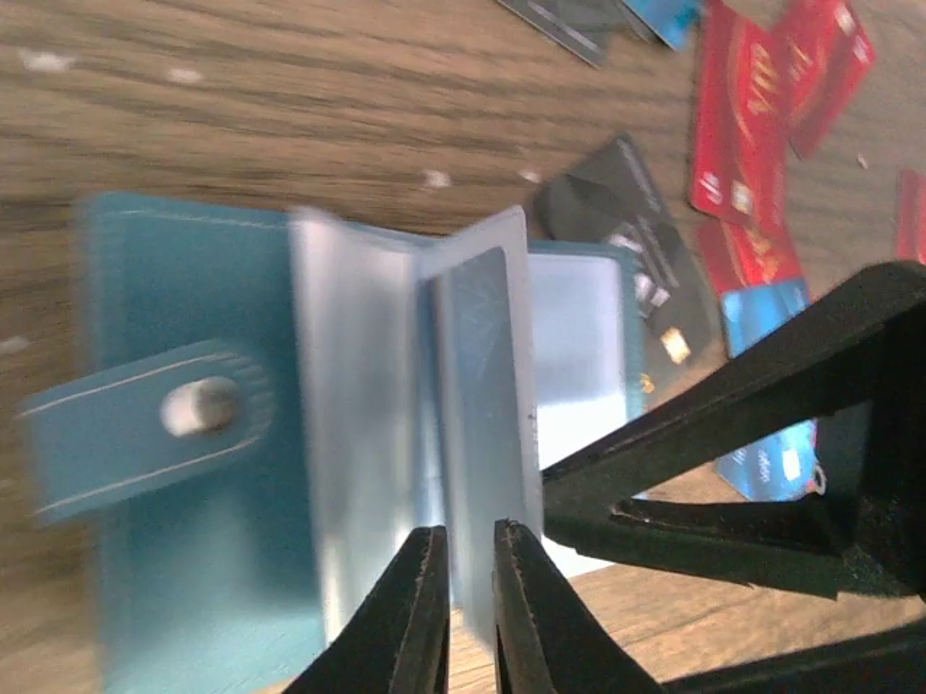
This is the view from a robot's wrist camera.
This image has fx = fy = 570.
Input: If the arms must not cross, with one working from the image's left and the other from its right, which object goes to the right arm, the black card @ column 605, row 201 or the blue credit card @ column 773, row 469?
Output: the blue credit card
Input: Suppose the black card @ column 605, row 201 moved straight down the image without any sideways drift. Would it end up in the right half of the frame?
Output: yes
Input: If this image is rotated 90 degrees counterclockwise, would the blue credit card @ column 773, row 469 end up below or above the gripper?
Output: above
